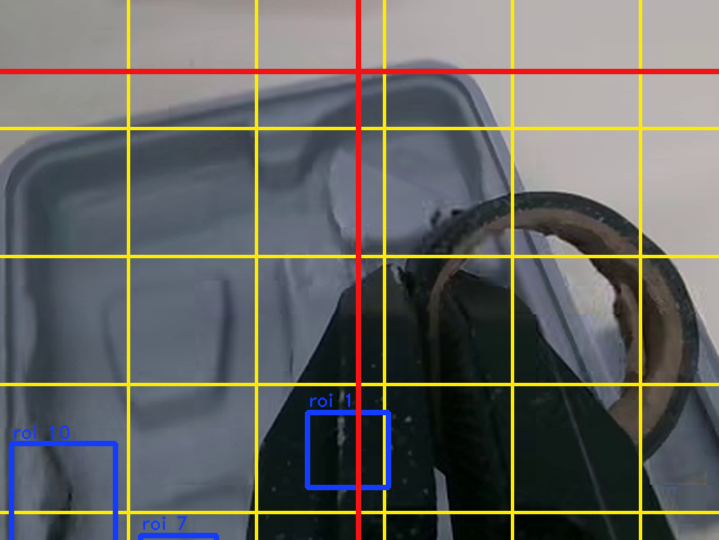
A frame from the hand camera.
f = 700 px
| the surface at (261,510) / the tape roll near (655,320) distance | 5.6 centimetres |
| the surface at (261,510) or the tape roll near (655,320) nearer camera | the surface at (261,510) |
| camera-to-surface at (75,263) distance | 16.9 centimetres |
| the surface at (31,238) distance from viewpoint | 16.4 centimetres |
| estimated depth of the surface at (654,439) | 9.0 centimetres |
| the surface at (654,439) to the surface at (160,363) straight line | 10.6 centimetres |
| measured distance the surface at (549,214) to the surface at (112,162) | 12.2 centimetres |
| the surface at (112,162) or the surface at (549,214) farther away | the surface at (112,162) |
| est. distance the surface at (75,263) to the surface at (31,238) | 1.2 centimetres |
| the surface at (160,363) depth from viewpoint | 15.7 centimetres |
